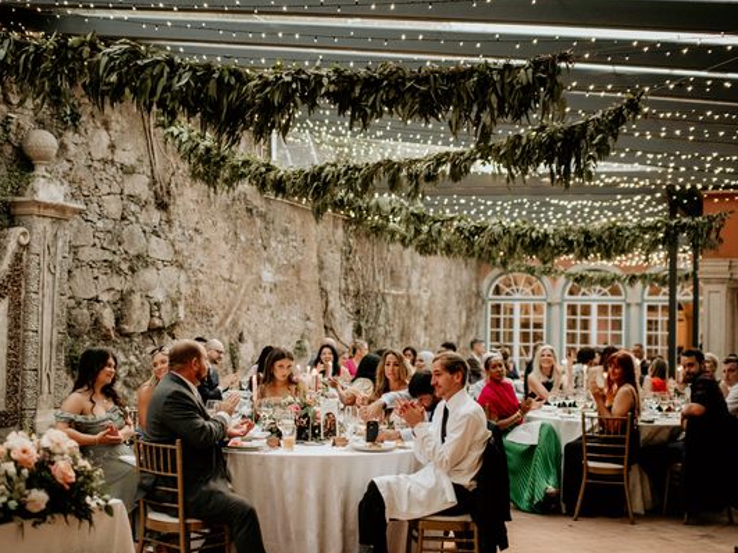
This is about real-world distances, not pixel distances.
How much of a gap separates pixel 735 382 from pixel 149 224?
5797 mm

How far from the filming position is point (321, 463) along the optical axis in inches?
192

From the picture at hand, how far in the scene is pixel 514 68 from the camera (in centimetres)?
508

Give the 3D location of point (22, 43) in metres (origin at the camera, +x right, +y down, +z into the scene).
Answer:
(-2.16, -1.45, 5.49)

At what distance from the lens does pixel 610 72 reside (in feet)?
26.2

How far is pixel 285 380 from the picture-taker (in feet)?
20.9

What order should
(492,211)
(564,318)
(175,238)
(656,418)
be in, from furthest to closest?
1. (564,318)
2. (492,211)
3. (175,238)
4. (656,418)

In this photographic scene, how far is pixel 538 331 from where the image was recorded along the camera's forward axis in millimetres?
23671

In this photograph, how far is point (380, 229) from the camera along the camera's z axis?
12.3 metres

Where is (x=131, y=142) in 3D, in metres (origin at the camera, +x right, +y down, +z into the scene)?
(-2.35, -1.32, 8.71)

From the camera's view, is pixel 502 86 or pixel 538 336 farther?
pixel 538 336

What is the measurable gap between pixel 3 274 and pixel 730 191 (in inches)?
435

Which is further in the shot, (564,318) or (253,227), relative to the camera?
(564,318)

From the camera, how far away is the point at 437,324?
1933 centimetres

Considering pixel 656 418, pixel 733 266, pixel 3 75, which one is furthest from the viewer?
pixel 733 266

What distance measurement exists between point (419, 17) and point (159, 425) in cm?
351

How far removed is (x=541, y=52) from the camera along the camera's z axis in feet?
24.0

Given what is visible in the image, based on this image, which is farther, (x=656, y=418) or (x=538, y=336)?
(x=538, y=336)

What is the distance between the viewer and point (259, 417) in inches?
238

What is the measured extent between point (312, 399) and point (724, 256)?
1016 centimetres

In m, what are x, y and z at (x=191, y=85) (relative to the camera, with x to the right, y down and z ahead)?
(-1.05, -1.12, 5.19)

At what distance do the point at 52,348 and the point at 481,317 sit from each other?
1749cm

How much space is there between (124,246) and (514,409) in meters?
4.00
